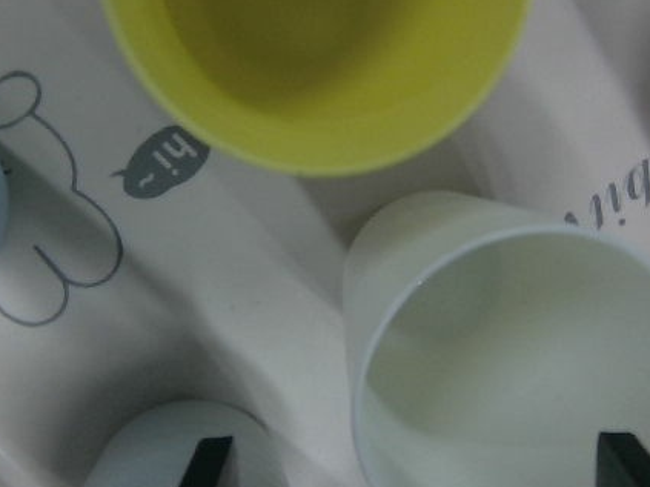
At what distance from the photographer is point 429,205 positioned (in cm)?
19.3

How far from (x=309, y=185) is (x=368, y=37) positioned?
0.162 ft

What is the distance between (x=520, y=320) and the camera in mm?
217

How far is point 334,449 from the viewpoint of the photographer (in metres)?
0.243

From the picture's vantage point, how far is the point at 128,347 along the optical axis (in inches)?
8.82

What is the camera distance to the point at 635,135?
0.740 ft

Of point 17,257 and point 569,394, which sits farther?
point 17,257

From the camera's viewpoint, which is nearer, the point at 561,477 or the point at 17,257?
the point at 561,477

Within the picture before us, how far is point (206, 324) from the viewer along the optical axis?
225mm

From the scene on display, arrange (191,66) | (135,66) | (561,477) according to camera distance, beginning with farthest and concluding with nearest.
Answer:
(561,477)
(191,66)
(135,66)

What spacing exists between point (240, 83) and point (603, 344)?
0.381ft

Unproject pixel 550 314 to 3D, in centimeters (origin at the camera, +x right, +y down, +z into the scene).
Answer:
(6.5, 2.0, 20.2)

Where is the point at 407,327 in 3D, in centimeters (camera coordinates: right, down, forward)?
(2.7, 2.7, 23.1)

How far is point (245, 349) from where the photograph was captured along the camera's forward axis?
229 millimetres

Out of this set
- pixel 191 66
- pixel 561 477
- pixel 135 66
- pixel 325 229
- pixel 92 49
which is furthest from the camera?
pixel 325 229

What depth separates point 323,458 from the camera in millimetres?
244

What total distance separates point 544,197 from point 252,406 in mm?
116

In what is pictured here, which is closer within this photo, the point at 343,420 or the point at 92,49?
the point at 92,49

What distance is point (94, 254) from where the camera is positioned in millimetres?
215

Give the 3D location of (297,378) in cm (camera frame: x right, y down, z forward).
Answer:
(-0.9, 4.4, 23.4)

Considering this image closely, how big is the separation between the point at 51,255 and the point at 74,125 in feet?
0.129

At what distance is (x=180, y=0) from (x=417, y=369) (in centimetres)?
13.0
